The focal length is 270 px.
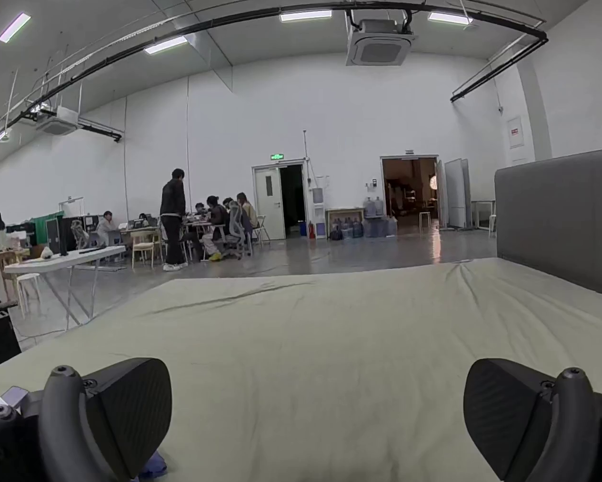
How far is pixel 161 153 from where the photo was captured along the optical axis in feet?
23.434

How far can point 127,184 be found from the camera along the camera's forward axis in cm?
734.3

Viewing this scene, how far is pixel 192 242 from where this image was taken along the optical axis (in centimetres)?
500.3

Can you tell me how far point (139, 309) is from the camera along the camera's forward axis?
3.319 feet

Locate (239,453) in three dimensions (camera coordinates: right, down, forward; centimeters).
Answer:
(-10.0, 33.6, 33.9)

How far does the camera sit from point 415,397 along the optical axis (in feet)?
1.394

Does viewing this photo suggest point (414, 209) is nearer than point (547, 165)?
No

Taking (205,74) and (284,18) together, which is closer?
(284,18)

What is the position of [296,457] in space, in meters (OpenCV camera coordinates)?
(-0.010, 0.328, 0.327)

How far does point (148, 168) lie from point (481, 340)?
8726 millimetres

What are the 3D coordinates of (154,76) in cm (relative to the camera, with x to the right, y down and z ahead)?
(-443.6, -478.3, 633.3)

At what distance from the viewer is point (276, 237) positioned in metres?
7.343

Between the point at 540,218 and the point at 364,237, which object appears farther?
the point at 364,237

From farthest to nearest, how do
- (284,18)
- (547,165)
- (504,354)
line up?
(284,18) > (547,165) > (504,354)

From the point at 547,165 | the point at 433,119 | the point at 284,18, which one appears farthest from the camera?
the point at 433,119

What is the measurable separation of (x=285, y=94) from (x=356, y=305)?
709.9 cm

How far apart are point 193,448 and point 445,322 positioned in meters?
0.708

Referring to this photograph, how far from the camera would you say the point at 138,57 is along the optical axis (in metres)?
5.173

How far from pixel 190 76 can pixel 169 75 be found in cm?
65.0

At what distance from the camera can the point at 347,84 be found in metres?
6.445

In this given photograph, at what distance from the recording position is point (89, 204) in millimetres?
7520

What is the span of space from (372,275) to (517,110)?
303.77 inches

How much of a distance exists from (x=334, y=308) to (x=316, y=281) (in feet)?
1.204
